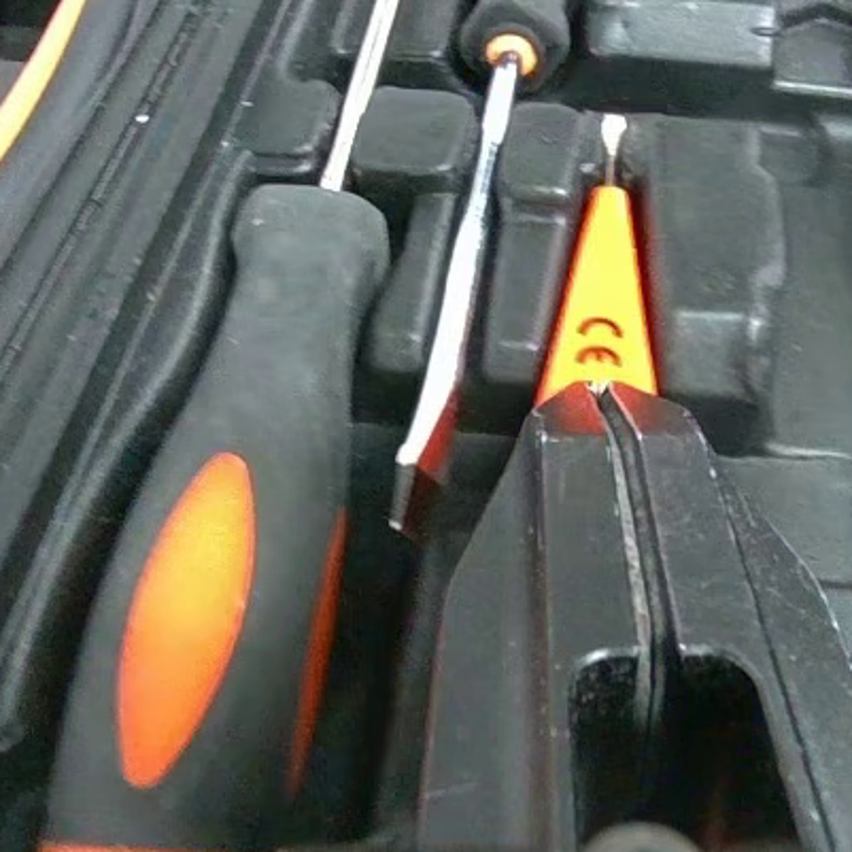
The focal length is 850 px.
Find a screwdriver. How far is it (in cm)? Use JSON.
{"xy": [202, 659], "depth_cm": 8.1}
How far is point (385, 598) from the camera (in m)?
0.10
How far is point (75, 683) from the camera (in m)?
0.08
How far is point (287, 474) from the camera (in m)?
0.09
